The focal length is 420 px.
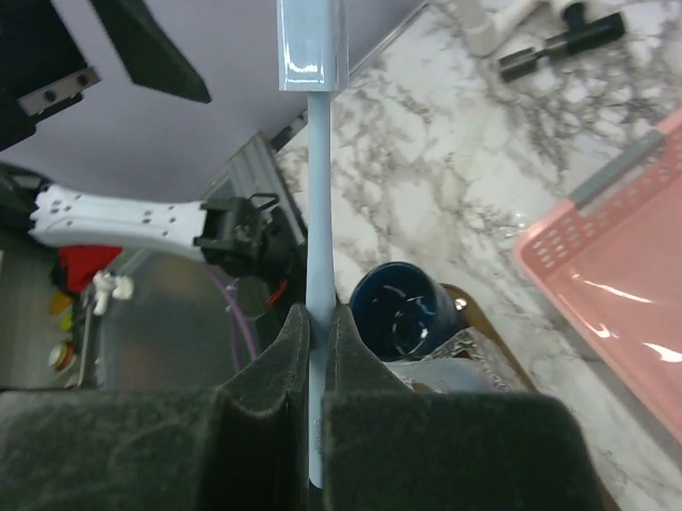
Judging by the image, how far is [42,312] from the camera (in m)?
2.669

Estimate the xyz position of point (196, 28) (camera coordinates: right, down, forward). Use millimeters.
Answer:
(-214, -333, 598)

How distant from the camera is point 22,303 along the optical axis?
8.579 ft

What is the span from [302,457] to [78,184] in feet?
2.653

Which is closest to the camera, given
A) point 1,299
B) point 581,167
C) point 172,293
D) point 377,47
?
point 581,167

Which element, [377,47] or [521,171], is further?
[377,47]

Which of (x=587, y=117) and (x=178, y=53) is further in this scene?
(x=587, y=117)

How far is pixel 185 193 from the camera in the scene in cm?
81.0

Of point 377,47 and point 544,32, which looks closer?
point 544,32

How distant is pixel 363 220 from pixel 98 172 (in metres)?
0.483

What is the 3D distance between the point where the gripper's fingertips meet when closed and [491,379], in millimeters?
203

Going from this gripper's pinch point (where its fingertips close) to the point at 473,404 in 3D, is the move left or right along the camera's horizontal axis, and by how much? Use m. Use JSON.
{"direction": "right", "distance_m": 0.016}

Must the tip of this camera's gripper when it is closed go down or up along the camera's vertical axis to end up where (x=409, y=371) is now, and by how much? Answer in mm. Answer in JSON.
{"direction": "down", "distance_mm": 52}

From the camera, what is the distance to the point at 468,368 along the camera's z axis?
278mm

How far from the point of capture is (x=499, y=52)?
0.526 metres

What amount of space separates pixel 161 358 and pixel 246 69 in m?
0.505

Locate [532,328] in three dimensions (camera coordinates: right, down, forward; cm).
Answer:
(18.1, 6.7, 40.0)

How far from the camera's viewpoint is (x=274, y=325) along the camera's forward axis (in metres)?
0.590

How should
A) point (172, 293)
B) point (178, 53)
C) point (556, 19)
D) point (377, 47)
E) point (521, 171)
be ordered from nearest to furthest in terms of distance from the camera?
point (178, 53), point (521, 171), point (556, 19), point (377, 47), point (172, 293)

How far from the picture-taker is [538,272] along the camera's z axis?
38.3cm

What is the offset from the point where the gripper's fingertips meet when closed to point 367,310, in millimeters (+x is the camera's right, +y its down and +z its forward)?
(28, 31, 256)

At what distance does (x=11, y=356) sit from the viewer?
2384mm

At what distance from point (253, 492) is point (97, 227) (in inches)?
20.32

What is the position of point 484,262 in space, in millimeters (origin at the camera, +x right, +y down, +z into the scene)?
(151, 4, 449)

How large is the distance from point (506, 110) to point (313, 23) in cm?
46.3

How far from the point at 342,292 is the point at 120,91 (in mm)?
456

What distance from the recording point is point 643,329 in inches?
13.72
